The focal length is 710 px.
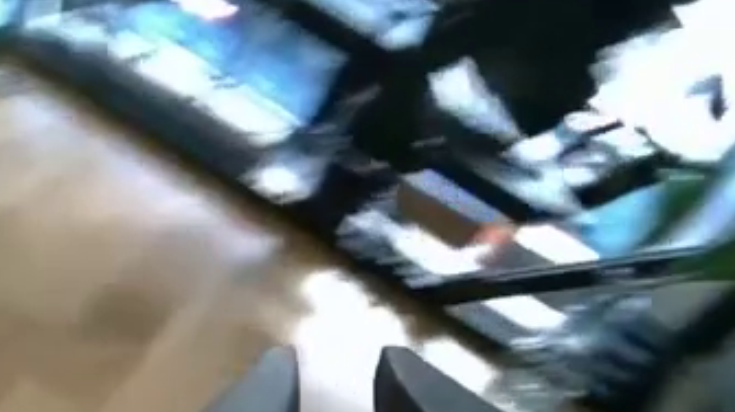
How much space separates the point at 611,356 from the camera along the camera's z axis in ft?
2.496

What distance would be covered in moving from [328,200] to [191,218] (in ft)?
0.483

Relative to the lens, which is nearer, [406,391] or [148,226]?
[406,391]

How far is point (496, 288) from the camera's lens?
0.744 m

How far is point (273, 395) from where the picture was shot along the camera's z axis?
0.083m

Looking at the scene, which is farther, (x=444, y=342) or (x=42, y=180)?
(x=444, y=342)

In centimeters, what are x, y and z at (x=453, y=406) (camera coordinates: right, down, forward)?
(1.0, 2.3, 8.2)

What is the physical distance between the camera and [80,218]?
1.775ft

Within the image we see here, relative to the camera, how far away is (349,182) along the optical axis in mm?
718

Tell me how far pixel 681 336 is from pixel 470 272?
20.4cm

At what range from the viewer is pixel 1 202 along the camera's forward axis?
0.495 m

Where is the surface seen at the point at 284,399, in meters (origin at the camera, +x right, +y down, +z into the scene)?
(-0.010, 0.023, 0.082)

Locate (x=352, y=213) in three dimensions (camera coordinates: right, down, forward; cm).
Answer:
(-1.8, 0.9, 73.5)

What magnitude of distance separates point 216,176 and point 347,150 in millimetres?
147

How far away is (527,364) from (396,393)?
2.117 feet

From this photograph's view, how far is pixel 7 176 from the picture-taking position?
52.6cm

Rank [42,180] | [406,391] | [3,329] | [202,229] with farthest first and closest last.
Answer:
[202,229] → [42,180] → [3,329] → [406,391]

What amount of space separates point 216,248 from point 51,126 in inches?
7.68

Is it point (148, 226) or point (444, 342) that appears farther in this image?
point (444, 342)

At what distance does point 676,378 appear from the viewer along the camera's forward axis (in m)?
0.721

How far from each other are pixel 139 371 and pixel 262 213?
12.51 inches

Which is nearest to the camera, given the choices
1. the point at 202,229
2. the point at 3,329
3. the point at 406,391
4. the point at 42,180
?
the point at 406,391

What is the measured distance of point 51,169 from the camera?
1.882 ft
